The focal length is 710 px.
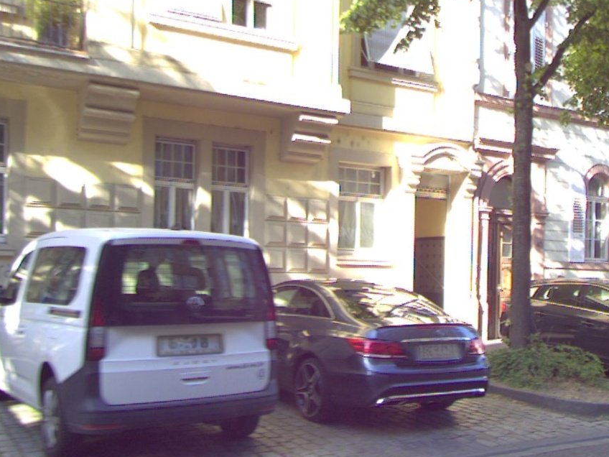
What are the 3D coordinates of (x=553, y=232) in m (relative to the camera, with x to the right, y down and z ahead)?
(6.01, 0.09, 17.05)

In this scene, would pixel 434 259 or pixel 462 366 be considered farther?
pixel 434 259

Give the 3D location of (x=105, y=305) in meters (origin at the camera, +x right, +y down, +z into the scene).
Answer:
(-1.46, 0.55, 5.18)

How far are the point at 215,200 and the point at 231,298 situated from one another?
7.94 m

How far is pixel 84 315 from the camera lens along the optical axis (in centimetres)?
512

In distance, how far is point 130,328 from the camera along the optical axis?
5286 millimetres

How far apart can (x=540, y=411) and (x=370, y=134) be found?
25.6 feet

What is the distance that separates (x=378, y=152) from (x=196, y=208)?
414cm

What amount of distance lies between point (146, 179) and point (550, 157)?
997cm

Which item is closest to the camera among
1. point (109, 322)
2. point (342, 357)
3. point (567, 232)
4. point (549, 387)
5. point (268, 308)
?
point (109, 322)

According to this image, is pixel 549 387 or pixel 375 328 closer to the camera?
pixel 375 328

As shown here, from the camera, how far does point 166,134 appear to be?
12504mm

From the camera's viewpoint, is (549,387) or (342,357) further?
(549,387)

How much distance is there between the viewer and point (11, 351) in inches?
254

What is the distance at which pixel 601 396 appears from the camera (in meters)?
8.28

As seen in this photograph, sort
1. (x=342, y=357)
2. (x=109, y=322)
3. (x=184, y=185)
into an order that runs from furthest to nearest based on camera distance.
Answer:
(x=184, y=185)
(x=342, y=357)
(x=109, y=322)

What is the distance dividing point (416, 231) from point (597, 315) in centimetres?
662

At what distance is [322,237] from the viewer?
13.8 m

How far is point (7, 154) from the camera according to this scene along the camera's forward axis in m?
11.1

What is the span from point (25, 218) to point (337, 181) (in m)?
6.19

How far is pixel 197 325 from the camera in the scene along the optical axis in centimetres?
556

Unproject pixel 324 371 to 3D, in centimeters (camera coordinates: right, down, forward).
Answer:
(20, 139, 707)

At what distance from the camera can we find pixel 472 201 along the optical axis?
15666mm
